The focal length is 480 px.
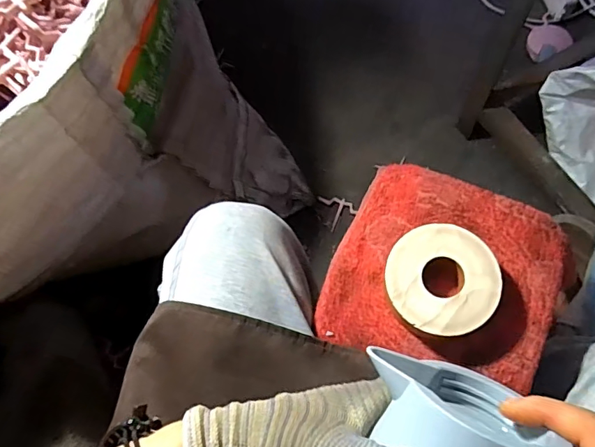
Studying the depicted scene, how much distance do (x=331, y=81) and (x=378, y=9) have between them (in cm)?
23.4

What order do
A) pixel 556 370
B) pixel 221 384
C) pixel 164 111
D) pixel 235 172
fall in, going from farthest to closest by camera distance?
pixel 235 172, pixel 164 111, pixel 556 370, pixel 221 384

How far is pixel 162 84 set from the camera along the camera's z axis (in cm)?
65.1

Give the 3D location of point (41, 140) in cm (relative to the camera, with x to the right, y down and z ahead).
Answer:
(-24.2, -7.9, 46.9)

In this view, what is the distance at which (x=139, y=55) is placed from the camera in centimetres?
55.6

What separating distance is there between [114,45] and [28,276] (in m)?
0.286

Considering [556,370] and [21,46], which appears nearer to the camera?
[556,370]

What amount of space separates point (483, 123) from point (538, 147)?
0.354 feet

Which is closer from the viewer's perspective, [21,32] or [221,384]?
[221,384]

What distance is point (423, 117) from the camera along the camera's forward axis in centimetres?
95.9

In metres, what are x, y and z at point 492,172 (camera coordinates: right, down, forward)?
(0.383, -0.100, 0.921)

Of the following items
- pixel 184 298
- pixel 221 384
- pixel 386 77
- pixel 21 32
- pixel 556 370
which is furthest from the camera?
pixel 386 77

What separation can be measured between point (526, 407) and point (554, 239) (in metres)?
0.256

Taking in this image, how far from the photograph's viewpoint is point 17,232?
52.7 cm

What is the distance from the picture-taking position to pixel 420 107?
3.143ft

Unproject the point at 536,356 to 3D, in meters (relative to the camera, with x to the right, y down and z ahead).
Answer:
(0.212, 0.118, 0.412)

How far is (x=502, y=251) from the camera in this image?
0.449 m

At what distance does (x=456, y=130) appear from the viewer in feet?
3.110

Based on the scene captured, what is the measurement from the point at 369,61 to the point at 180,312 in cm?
72.4

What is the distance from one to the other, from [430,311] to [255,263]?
0.156 metres

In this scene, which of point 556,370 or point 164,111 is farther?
point 164,111

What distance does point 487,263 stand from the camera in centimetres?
41.4

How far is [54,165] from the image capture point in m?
0.504
